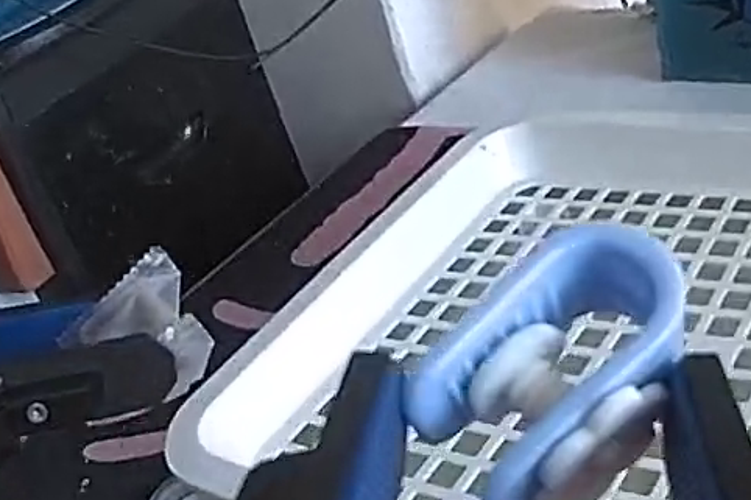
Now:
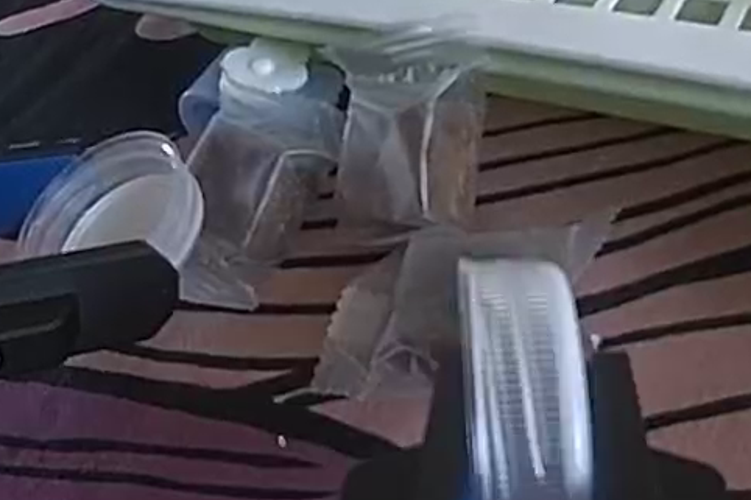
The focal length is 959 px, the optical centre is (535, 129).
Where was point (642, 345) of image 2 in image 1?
out of view
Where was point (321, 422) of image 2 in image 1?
out of view
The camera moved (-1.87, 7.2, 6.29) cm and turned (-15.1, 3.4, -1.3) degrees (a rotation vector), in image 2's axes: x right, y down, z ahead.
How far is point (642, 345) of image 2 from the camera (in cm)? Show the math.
In image 1: out of view, so can't triangulate
Estimated depth ≈ 16.9 cm
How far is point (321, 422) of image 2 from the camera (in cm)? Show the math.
In image 1: out of view, so can't triangulate
Estimated depth ≈ 16.7 cm
